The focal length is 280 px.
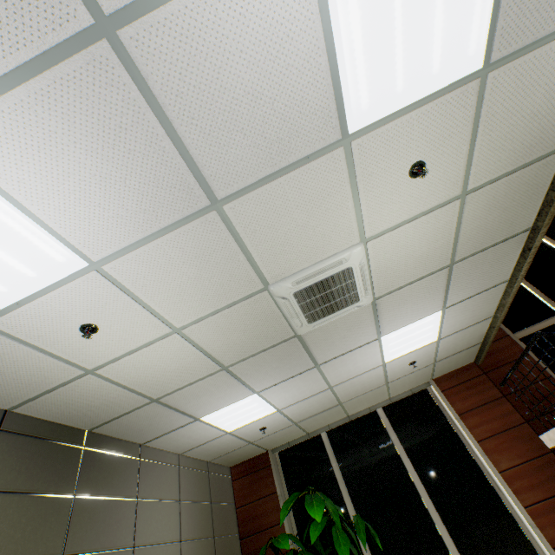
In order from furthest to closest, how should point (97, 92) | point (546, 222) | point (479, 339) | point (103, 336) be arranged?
point (479, 339) > point (546, 222) > point (103, 336) > point (97, 92)

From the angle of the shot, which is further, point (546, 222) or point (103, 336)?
point (546, 222)

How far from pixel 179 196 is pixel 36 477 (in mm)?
3330

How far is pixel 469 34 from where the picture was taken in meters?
1.66

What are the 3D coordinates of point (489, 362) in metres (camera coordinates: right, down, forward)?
(4.57, 1.82, 5.98)

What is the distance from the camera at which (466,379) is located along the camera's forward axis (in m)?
5.93

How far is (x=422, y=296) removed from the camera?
3.59m

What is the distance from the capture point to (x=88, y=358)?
8.75 ft

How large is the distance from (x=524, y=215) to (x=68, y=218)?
4212mm

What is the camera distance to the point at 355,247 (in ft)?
8.55

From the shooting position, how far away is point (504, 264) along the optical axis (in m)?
3.60

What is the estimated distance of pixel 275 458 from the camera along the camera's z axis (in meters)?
6.35

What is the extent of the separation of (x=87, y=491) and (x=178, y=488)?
180 cm

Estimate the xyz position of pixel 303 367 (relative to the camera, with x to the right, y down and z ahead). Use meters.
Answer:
(0.37, 1.30, 4.02)

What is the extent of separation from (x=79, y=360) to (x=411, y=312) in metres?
3.92

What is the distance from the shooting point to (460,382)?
593cm

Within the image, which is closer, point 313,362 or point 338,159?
point 338,159

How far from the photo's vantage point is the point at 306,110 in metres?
1.70

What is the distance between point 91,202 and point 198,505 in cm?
550

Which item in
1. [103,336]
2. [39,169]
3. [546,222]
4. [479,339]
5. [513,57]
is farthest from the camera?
[479,339]

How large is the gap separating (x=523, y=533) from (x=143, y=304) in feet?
22.4

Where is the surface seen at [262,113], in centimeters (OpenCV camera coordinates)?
(-9, -98, 165)
